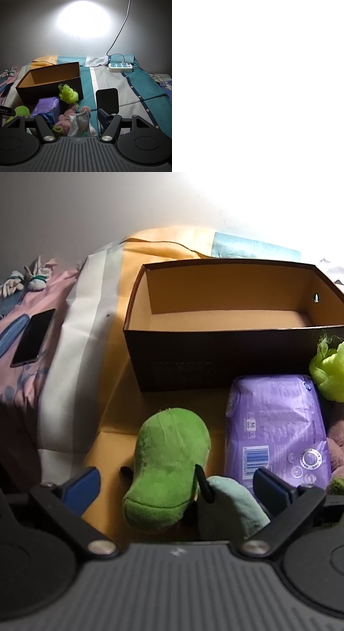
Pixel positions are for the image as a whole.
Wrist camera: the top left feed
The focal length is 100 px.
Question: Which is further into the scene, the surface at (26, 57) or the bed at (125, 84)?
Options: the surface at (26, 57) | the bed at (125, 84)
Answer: the surface at (26, 57)

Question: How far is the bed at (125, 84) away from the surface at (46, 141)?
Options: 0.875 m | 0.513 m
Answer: 0.513 m

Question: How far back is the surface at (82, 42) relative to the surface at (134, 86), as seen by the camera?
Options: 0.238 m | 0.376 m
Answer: 0.238 m

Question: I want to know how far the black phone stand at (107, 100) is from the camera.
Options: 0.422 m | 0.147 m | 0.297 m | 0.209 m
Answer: 0.297 m

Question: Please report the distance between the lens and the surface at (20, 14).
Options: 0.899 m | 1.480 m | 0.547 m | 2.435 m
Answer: 0.547 m

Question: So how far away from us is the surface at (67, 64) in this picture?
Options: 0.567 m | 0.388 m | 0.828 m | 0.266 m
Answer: 0.567 m

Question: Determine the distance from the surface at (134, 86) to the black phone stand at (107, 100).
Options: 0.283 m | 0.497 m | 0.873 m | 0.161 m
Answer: 0.283 m

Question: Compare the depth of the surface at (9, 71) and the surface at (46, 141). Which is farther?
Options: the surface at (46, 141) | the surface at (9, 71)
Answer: the surface at (9, 71)

